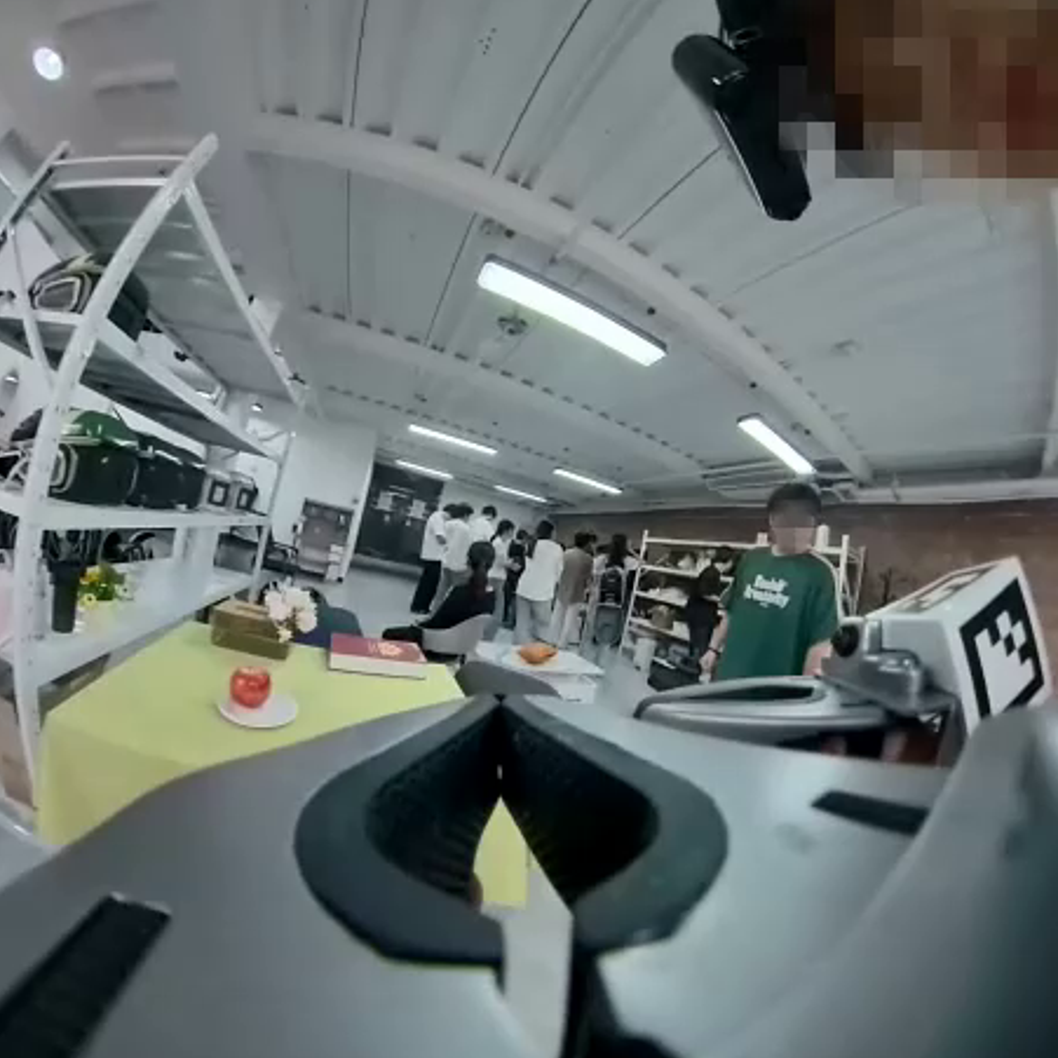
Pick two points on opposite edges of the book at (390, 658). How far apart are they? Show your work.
Real size ≈ 26.4 cm
Edges: (329, 651), (425, 662)
Size in pixels = √((425 − 329)² + (662 − 651)²) = 97 px
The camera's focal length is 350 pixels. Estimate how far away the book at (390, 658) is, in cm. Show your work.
Distance = focal length × real size / size in pixels = 350 × 26.4 / 97 = 95.3 cm
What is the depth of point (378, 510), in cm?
581.1
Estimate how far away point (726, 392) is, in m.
2.615
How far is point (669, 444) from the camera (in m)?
4.001
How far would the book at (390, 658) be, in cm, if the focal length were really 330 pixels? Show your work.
Distance = focal length × real size / size in pixels = 330 × 26.4 / 97 = 89.8 cm
